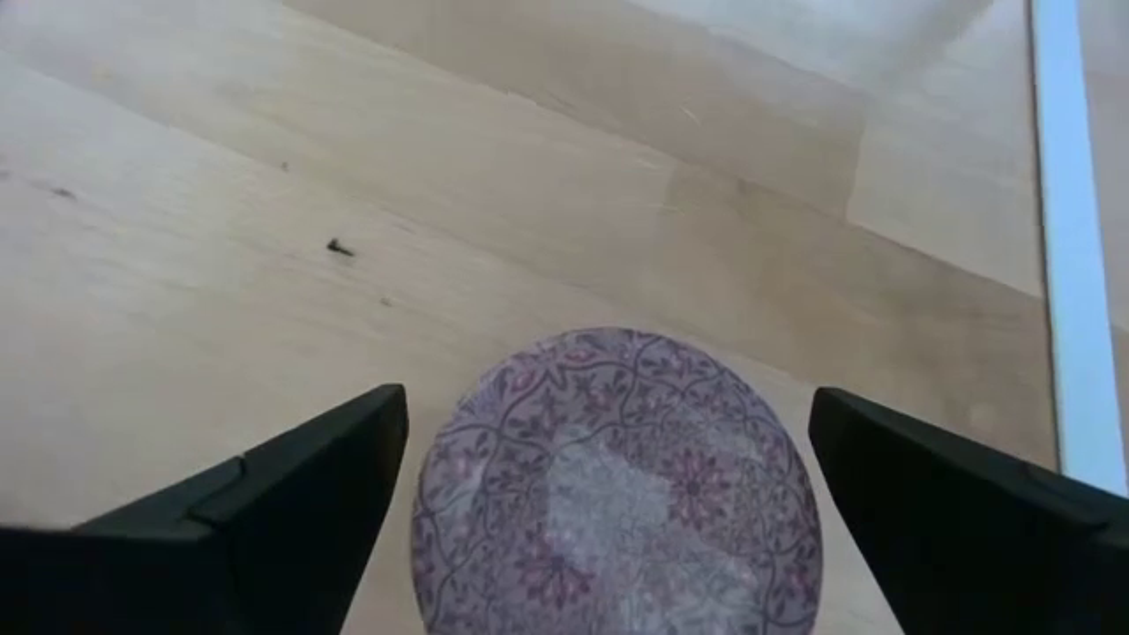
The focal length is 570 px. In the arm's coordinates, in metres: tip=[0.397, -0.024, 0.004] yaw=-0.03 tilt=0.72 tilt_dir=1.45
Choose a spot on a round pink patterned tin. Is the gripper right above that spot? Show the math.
Round pink patterned tin: at (618, 477)
Where the gripper would land: (617, 410)
Offset right in the picture ≈ -0.005 m
Offset up in the picture ≈ -0.014 m
Picture right, in the arm's axes = (cos(yaw), sin(yaw)) = (cos(-0.03), sin(-0.03)) = (1.000, -0.030)
Picture up, in the arm's axes = (-sin(yaw), cos(yaw)) = (0.030, 1.000)
Move = offset right · picture right + offset up · picture up = -0.005 · (1.000, -0.030) + (-0.014) · (0.030, 1.000) = (-0.005, -0.014) m
New position = tip + move = (0.397, -0.024) + (-0.005, -0.014) = (0.392, -0.038) m
Length of the move = √((-0.005)² + (-0.014)²) = 0.015 m
Lined up (within 0.02 m)? 0.015 < 0.02, so yes
